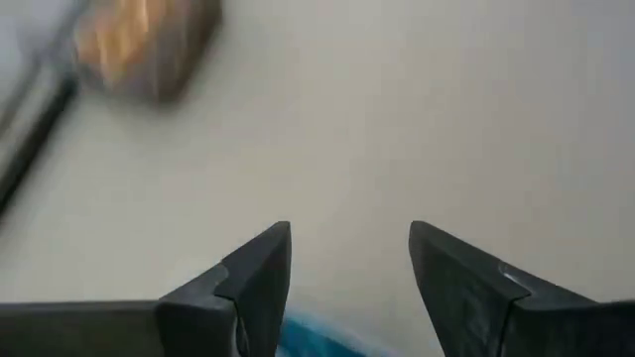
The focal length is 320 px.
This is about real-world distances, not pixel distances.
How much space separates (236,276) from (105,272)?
1.060 feet

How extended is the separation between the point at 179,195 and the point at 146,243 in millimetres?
56

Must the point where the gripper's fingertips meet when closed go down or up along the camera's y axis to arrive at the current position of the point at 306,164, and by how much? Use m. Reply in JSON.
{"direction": "up", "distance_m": 0.037}

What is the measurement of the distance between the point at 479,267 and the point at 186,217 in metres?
0.306

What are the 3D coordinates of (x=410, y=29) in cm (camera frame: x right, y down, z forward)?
(10.2, -17.4, 36.3)

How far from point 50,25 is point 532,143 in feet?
1.678

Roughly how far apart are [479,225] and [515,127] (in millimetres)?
108

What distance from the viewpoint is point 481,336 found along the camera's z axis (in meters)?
0.066

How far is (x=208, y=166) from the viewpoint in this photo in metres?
0.339

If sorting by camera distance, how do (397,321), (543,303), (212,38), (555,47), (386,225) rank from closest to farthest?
(543,303) < (397,321) < (386,225) < (555,47) < (212,38)

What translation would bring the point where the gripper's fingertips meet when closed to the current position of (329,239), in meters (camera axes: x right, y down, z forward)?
(-0.001, 0.035, 0.193)

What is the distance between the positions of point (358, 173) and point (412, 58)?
0.146 m

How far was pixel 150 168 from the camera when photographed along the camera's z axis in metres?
0.346

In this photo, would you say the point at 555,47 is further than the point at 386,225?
Yes

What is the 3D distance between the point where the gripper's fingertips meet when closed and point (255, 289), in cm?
4.8

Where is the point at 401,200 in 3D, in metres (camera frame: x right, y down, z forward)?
(0.077, 0.018, 0.307)

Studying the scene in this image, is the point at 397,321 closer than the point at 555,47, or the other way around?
the point at 397,321

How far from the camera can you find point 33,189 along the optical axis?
352 millimetres

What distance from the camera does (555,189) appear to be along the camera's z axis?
0.294 metres

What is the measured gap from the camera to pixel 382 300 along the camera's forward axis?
11.12 inches

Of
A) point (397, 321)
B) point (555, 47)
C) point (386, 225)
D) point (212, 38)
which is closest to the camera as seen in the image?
point (397, 321)

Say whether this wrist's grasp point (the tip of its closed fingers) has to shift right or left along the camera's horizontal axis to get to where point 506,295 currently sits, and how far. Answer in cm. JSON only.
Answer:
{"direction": "right", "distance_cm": 2.5}

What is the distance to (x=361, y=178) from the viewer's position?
317 millimetres

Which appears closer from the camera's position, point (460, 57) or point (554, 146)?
point (554, 146)

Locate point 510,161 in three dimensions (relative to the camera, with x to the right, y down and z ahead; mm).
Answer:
(182, -20, 307)

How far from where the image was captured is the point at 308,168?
327 millimetres

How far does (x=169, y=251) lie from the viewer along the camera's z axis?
31.6 centimetres
